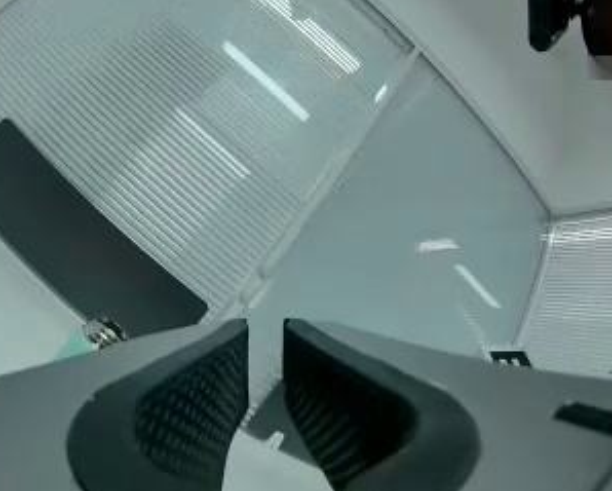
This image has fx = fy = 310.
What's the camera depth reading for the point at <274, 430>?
Approximately 932 mm.
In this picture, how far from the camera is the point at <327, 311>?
Approximately 1036 mm.
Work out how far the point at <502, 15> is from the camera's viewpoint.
Approximately 1496 mm.
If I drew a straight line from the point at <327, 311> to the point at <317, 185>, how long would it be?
Approximately 412 mm.
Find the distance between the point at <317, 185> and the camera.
Approximately 1020 mm.
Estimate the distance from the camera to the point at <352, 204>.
Approximately 1074 mm.
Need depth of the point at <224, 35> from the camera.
Approximately 883 mm.
